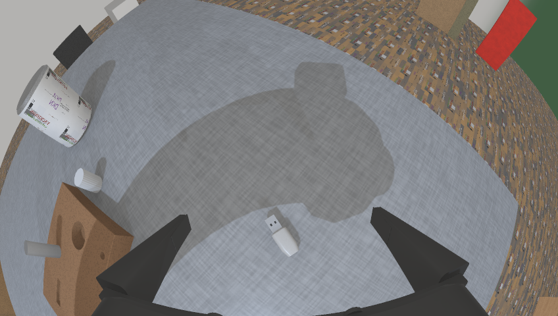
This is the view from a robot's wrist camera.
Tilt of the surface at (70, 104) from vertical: 0 degrees
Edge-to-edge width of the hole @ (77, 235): 1.1 in
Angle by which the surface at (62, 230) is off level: 0 degrees
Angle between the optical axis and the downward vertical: 21 degrees
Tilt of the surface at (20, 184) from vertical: 90 degrees
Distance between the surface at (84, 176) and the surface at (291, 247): 8.4 in
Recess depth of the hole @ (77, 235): 0.5 in
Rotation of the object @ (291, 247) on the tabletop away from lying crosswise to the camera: 56 degrees
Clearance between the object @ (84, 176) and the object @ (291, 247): 7.4 in
